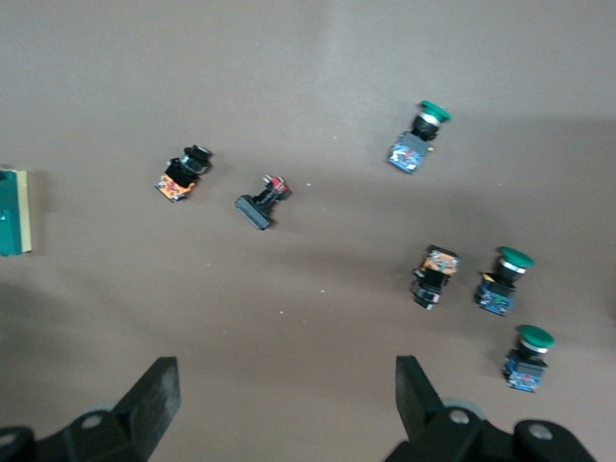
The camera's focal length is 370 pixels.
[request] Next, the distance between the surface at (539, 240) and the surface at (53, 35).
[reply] roughly 26.1 in
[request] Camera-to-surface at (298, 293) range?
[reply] Approximately 20.3 in.
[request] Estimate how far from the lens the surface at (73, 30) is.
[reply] The depth is 18.4 in.
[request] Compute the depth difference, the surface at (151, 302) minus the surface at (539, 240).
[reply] by 4.0 in
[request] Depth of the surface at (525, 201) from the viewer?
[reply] The surface at (525, 201) sits about 17.4 in away.
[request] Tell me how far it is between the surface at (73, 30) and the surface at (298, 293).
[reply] Around 17.6 in, point to point.
